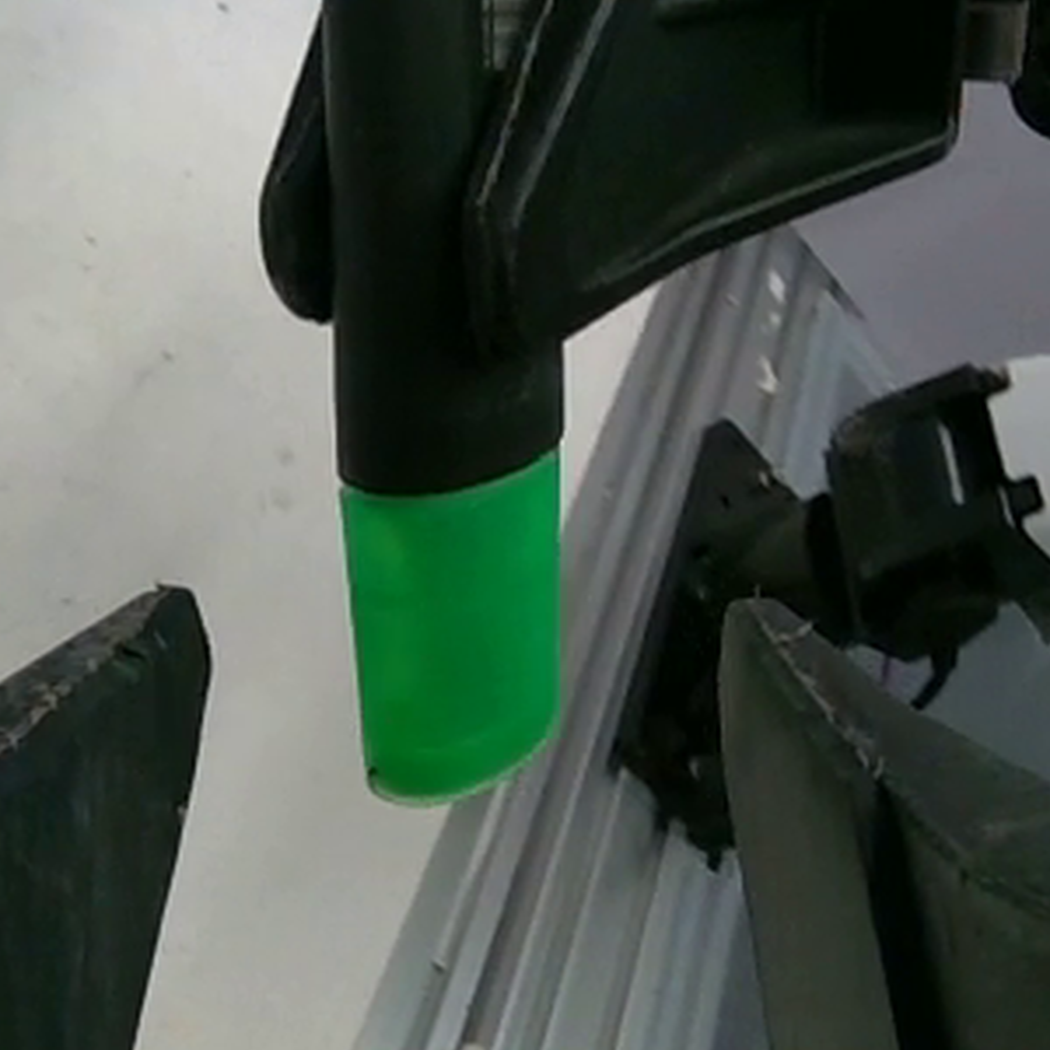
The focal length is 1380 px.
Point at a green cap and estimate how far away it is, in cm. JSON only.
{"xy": [453, 635], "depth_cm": 12.5}
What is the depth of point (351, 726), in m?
0.41
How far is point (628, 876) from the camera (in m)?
0.48
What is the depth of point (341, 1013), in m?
0.37
